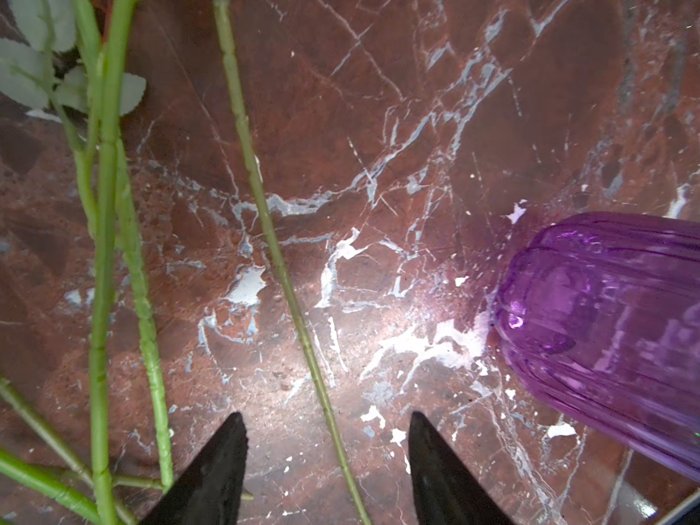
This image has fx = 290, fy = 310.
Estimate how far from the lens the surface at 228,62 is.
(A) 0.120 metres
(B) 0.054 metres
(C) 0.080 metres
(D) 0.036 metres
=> A
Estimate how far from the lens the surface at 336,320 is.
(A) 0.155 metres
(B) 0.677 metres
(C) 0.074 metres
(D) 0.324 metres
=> A
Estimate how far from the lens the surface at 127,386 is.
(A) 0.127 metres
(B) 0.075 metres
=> A
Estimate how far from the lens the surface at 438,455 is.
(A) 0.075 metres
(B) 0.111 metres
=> A
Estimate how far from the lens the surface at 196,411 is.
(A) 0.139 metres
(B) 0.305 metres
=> A
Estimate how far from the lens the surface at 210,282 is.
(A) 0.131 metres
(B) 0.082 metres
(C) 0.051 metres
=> A
